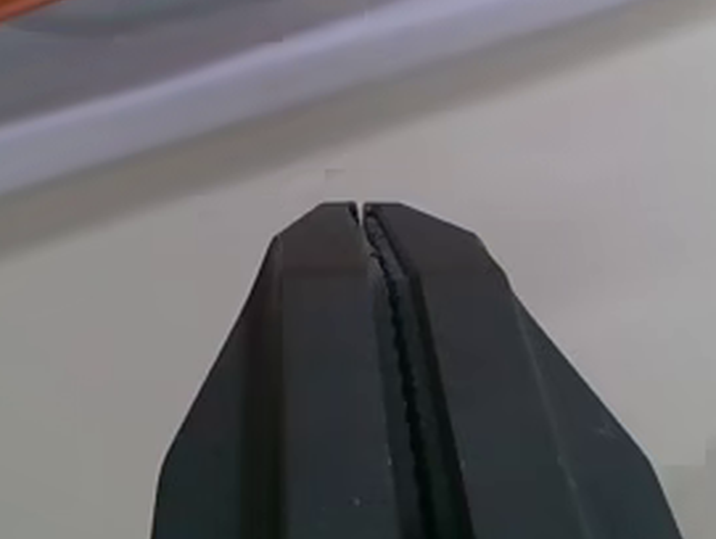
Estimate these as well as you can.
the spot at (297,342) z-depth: 7 cm
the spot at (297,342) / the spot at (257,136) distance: 11 cm
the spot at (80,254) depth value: 16 cm
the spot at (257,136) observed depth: 18 cm
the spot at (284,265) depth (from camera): 8 cm
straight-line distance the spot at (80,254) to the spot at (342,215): 8 cm
